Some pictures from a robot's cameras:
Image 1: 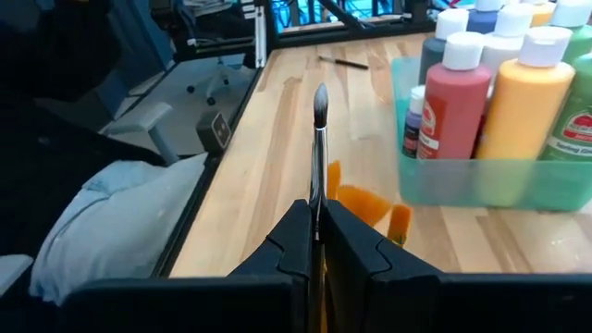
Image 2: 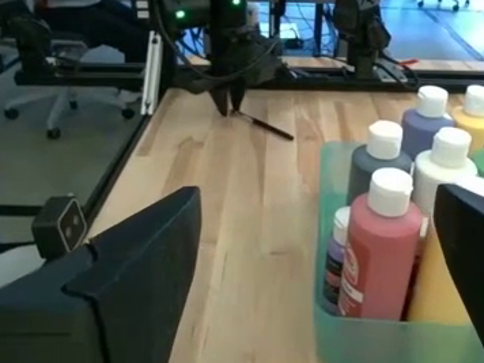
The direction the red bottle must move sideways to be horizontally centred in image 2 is left.
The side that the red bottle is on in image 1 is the right.
